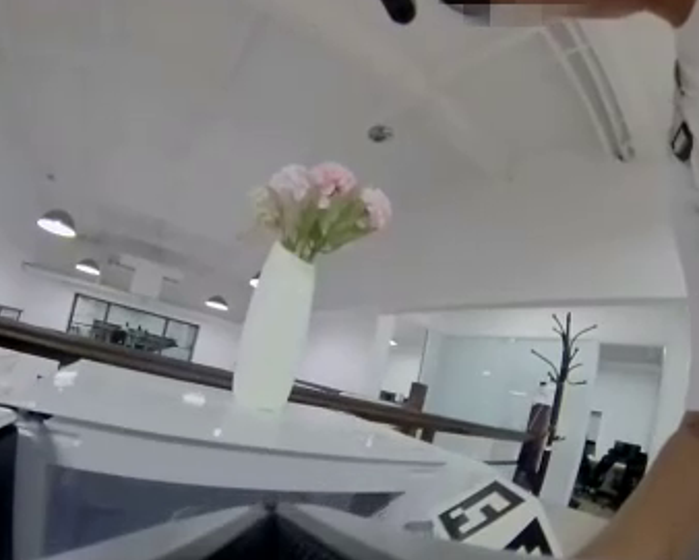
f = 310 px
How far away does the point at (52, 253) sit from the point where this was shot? roughly 167.6 inches
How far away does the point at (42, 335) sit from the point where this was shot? roughly 19.8 inches
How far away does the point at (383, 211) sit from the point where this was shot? roughly 14.0 inches
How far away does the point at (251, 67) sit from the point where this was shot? roughly 100.7 inches
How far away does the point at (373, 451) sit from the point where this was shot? roughly 9.6 inches
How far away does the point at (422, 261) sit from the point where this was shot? roughly 150.3 inches
